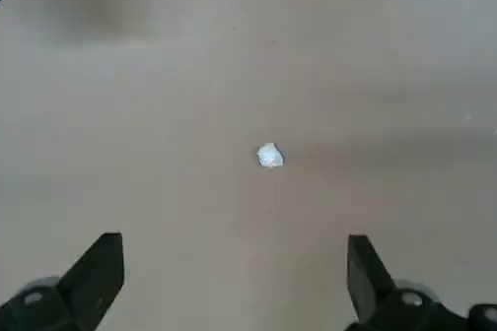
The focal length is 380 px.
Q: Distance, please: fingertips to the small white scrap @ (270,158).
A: About 374 mm
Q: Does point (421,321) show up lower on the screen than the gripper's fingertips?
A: Yes
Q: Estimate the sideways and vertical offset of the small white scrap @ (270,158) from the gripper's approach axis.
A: Right 19 mm and down 53 mm
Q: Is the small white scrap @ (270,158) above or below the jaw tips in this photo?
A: Above
